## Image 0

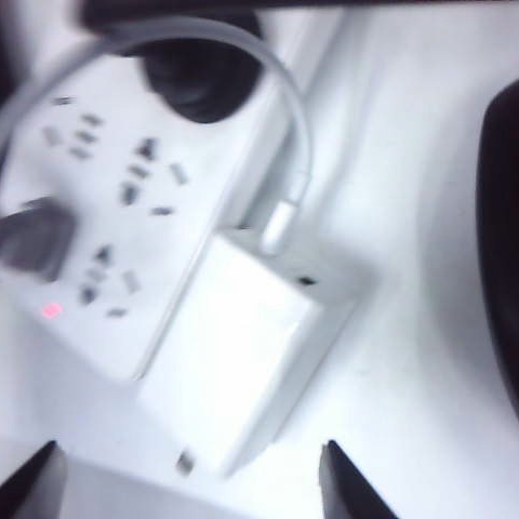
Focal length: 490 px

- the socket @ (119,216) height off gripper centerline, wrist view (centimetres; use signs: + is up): 0.4
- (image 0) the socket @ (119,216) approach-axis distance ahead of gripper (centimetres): 9.2
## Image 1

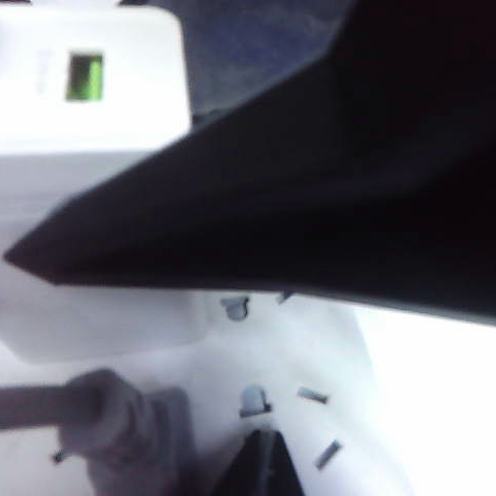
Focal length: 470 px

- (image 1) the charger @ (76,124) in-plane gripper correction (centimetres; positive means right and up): (-1.8, 6.5)
